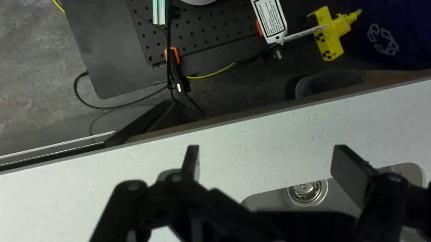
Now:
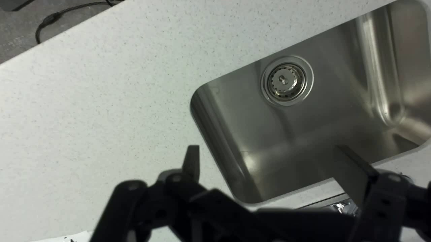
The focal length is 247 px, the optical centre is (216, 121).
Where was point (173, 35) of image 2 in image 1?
[240, 157]
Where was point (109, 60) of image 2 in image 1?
hidden
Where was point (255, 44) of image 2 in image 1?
[298, 173]
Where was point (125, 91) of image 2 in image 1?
hidden
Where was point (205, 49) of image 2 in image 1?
[261, 170]
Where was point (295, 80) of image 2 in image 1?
[312, 187]
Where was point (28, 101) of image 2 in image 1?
[111, 182]
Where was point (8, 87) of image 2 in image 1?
[100, 169]
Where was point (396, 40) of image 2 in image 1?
hidden
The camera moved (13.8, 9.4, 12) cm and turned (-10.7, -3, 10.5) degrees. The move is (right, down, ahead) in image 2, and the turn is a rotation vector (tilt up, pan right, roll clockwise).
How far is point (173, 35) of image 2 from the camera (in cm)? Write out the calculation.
Same point in image 1: (240, 157)
Lens distortion: small
Without the rotation = (240, 157) rotated by (10.7, 3, -10.5) degrees = (255, 105)
Disparity in x = 255 − 173 = 82 px
Pixels from centre = 255 − 216 = 39 px
Depth = (focal length × move right − pixels from centre × move ahead) / disparity = (247 × 13.8 − 39 × 12) / 82 = (3408.6 − 468) / 82 = 2940.6 / 82 = 35.9 cm
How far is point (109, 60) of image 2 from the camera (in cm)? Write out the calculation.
Same point in image 1: hidden, so can't triangulate
Depth ≈ 37.3 cm
